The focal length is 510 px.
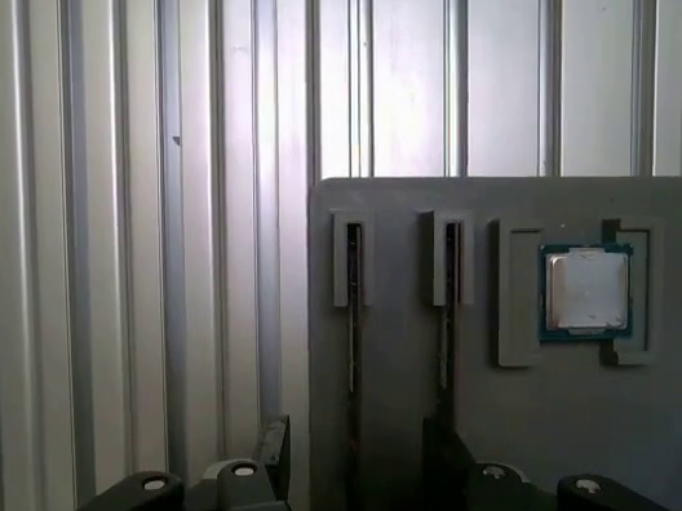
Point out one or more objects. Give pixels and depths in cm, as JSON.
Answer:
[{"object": "square silver processor", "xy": [585, 289], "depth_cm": 19.9}, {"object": "ram", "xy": [353, 309], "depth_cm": 20.8}]

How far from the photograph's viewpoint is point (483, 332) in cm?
21.0

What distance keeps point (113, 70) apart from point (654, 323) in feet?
0.789

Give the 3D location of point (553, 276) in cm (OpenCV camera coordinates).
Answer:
(8.1, 0.8, 19.9)

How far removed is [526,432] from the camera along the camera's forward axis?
212 mm

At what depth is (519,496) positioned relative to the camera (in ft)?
0.319

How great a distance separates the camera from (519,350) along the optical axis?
200mm

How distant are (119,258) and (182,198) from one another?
0.037 m

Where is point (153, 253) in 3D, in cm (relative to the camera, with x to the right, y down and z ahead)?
(-7.9, -0.1, 21.1)

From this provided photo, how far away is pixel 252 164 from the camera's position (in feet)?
0.696

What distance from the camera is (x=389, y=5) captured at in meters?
0.214

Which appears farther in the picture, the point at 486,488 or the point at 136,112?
the point at 136,112

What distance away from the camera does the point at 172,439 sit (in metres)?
0.213

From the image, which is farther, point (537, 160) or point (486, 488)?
point (537, 160)

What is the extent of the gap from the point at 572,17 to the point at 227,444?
0.230 metres

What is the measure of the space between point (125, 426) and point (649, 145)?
251mm

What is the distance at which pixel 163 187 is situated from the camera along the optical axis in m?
0.211

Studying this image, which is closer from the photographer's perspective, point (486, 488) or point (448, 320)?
point (486, 488)
